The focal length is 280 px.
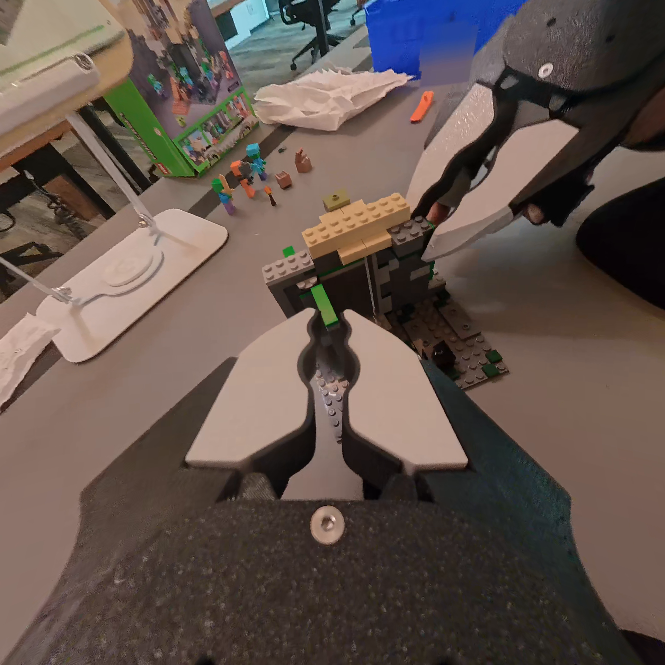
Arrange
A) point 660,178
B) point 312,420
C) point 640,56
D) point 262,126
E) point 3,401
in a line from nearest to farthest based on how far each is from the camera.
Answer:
point 312,420 < point 640,56 < point 660,178 < point 3,401 < point 262,126

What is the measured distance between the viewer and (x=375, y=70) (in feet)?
1.71

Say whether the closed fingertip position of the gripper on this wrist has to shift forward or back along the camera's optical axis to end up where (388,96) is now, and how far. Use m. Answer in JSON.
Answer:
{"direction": "forward", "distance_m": 0.340}

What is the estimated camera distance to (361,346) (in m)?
0.10

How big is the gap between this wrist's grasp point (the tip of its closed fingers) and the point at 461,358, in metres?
0.12

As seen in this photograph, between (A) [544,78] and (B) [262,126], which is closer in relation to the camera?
(A) [544,78]

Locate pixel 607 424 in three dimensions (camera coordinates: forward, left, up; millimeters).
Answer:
(165, -163, -54)

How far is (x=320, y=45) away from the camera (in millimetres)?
2602

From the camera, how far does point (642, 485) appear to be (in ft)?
0.48

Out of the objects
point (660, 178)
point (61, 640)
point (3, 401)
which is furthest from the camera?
point (3, 401)

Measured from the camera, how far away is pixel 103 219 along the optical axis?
203.7 cm

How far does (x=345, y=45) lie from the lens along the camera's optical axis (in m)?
0.77

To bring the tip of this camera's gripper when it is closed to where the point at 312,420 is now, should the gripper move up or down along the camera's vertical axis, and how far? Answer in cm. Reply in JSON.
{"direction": "down", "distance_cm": 3.2}

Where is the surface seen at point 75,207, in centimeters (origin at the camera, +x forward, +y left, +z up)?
(201.5, 185.7, 89.9)

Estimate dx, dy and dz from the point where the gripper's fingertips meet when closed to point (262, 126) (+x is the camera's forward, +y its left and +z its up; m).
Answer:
(0.392, 0.133, 0.387)

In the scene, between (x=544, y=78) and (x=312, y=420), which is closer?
(x=312, y=420)

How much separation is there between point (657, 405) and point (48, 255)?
256.3 centimetres

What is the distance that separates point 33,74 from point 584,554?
488 millimetres

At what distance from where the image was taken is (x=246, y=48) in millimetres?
4058

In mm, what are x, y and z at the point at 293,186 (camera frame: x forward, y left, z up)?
(391, 55, 205)

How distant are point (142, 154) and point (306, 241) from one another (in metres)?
3.27

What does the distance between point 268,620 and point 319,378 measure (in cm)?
18.2

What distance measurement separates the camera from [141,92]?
0.38m

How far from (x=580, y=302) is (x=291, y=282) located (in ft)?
0.70

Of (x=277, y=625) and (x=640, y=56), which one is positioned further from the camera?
(x=640, y=56)

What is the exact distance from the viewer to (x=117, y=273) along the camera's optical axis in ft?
1.13

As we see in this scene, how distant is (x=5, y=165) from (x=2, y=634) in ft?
5.08
